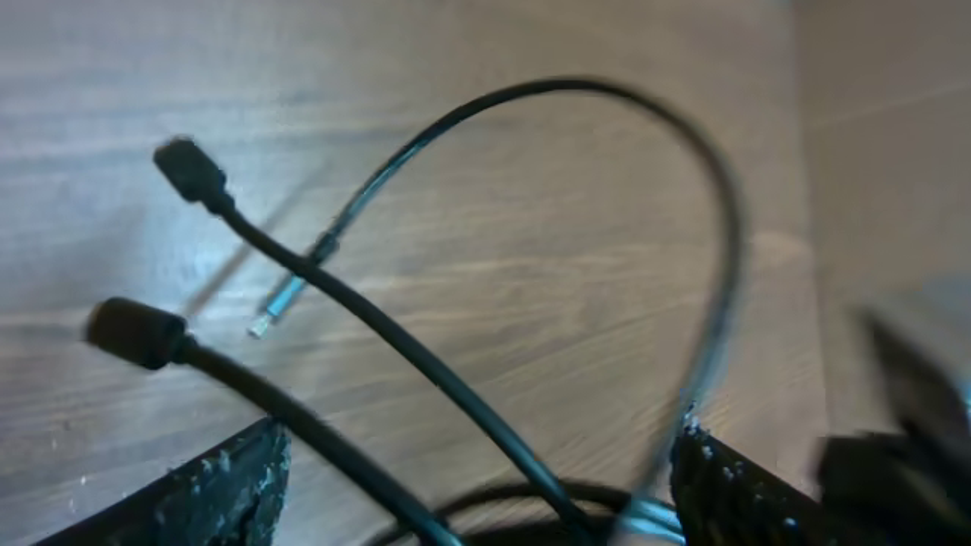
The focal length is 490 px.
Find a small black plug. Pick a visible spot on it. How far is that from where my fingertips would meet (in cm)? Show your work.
Where the fingertips would meet: pixel (482, 448), depth ≈ 9.5 cm
Small black plug: pixel (193, 173), depth ≈ 27.2 cm
Ahead = object depth - fingertip depth = 27.2 - 9.5 = 17.7 cm
Right of the fingertips ≈ -16.2 cm
Down from the fingertips ≈ -8.9 cm
Straight-line distance = √(ahead² + right² + down²) = √(17.7² + (-16.2)² + (-8.9)²) = 25.6 cm
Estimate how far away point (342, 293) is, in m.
0.320
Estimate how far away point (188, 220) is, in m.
0.270
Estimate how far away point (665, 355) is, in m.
0.527
